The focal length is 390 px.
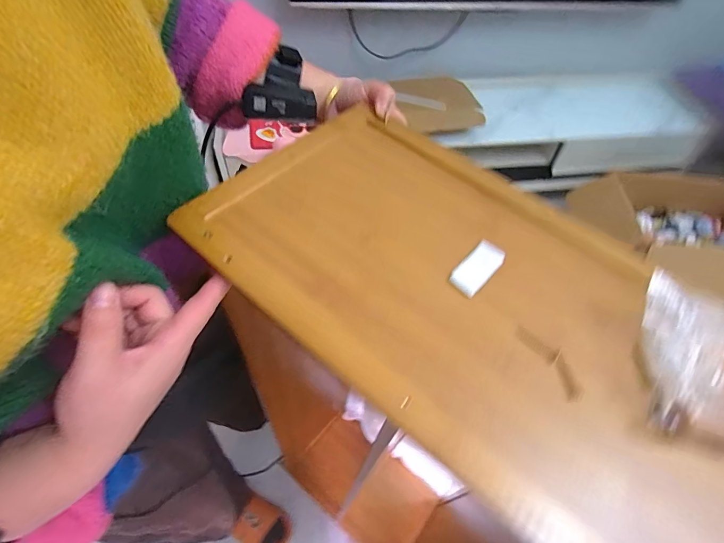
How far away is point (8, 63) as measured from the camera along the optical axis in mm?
163

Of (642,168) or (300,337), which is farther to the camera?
(642,168)

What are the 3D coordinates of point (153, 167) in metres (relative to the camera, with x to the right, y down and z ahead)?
(-0.139, -0.070, 0.259)

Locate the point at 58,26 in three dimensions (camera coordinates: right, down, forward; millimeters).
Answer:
(-141, -114, 181)

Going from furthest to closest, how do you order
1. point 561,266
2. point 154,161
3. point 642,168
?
point 642,168
point 561,266
point 154,161

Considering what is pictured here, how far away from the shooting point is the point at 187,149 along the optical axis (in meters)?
0.27

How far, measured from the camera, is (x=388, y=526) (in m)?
1.01

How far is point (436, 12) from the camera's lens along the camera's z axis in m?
1.40

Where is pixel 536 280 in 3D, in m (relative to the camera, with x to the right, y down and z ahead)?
(0.127, 0.006, 0.284)

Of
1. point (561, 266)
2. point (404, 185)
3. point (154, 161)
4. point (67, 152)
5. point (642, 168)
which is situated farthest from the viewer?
point (642, 168)

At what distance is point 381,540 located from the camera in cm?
99.0

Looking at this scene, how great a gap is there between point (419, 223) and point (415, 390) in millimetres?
133

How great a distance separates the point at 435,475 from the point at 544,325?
0.95 meters

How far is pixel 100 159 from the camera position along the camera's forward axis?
213 mm

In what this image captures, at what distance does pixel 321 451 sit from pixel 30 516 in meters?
0.94

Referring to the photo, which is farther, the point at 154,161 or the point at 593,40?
the point at 593,40

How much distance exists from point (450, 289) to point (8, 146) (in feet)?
0.82

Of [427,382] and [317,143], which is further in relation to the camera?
[317,143]

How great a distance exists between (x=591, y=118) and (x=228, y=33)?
5.451 ft

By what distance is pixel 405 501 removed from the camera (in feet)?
3.42

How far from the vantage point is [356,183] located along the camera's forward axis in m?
0.33

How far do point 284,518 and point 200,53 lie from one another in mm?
1074

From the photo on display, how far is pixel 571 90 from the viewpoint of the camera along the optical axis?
161.1 cm
